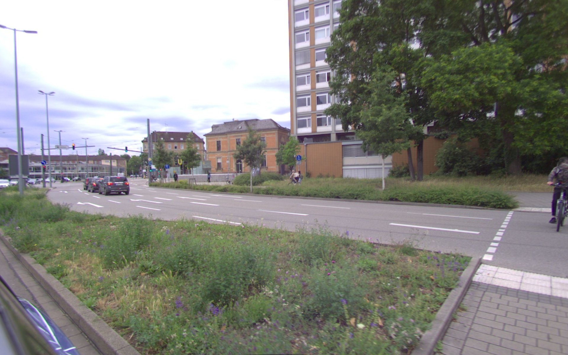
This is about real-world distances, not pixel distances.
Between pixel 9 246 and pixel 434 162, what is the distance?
34.0 metres

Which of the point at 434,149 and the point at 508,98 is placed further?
the point at 434,149

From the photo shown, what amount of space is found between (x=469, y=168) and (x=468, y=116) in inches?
495

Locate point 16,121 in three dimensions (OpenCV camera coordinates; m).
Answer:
(-19.02, -3.87, 21.35)

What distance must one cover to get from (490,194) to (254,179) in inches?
949

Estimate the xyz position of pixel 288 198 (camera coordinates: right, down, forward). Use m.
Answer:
(0.63, 1.46, 19.96)

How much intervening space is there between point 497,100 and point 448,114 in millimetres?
2515

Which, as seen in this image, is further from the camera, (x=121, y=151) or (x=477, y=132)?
(x=121, y=151)

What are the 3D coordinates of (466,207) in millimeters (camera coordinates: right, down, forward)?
(7951, 1303, 12582)

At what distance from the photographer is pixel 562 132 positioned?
1587 centimetres

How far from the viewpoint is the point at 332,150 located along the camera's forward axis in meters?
36.9

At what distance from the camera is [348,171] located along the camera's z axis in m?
36.2

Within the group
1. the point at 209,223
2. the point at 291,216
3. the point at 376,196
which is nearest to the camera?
the point at 209,223

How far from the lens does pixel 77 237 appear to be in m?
7.60

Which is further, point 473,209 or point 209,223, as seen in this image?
point 473,209

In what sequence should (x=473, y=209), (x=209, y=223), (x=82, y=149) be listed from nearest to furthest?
(x=209, y=223)
(x=473, y=209)
(x=82, y=149)

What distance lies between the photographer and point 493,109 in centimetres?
1738

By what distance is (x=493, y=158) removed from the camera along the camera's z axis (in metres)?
27.8

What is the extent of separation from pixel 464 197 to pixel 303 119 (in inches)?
1589

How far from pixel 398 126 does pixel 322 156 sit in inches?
897

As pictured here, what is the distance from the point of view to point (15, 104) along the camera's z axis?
21.3m

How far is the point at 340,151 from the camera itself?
36453mm

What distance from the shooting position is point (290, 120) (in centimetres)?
5201
